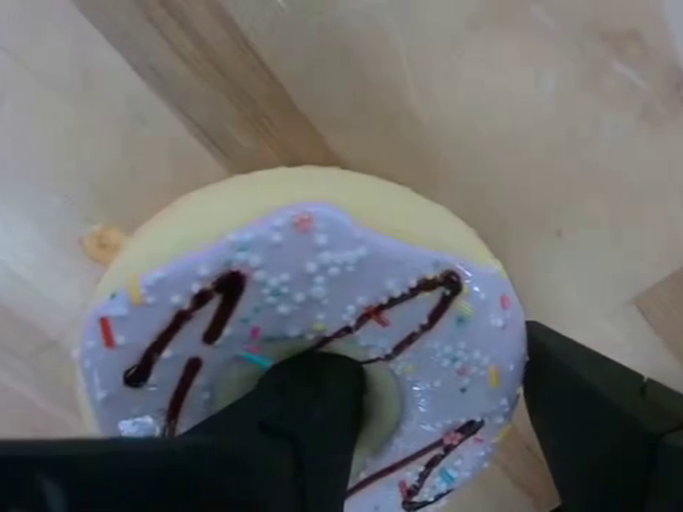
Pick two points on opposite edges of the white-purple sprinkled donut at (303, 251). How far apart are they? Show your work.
True size ≈ 7.8 cm
Edge pixels: (111, 266), (517, 393)
Size in pixels = √((517 − 111)² + (393 − 266)²) = 425 px
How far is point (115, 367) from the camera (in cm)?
7.5
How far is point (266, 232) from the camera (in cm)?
7.1
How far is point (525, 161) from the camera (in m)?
0.099
